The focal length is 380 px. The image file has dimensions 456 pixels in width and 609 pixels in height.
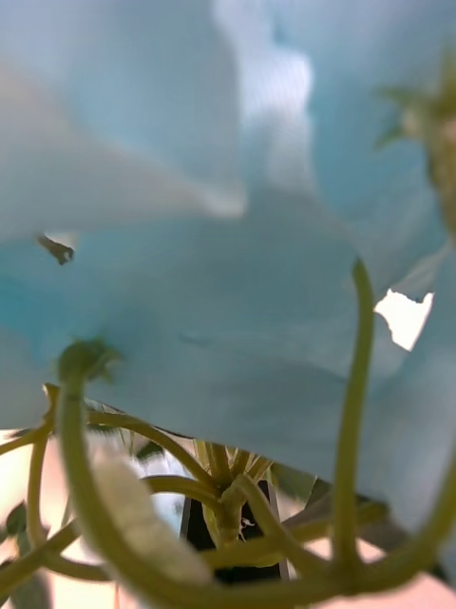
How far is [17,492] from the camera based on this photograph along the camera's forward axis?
0.51 m

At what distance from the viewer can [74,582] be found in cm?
41.7

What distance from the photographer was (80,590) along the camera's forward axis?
41.0cm
